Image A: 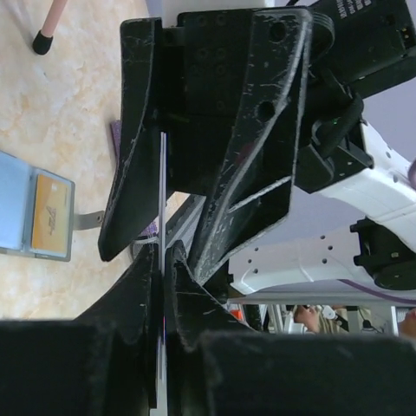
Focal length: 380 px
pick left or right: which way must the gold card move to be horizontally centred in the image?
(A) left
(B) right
(B)
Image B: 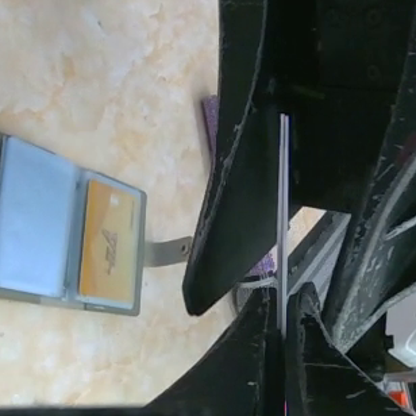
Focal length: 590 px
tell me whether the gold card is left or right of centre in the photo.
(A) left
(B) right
(A)
